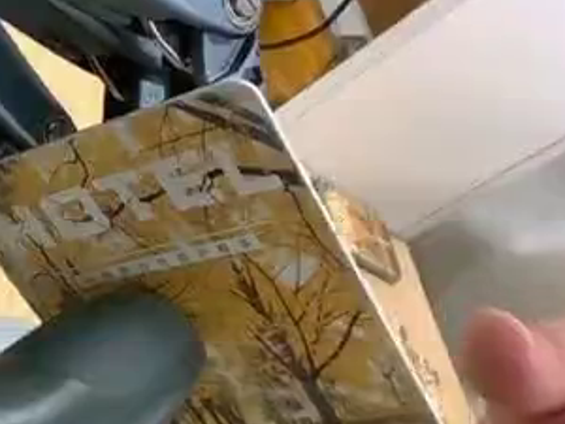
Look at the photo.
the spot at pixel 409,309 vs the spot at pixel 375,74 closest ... spot at pixel 375,74
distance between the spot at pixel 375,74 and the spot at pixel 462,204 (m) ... 0.201
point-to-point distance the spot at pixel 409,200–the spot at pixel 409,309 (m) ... 0.089
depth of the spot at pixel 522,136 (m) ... 0.643
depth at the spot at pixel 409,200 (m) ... 0.681
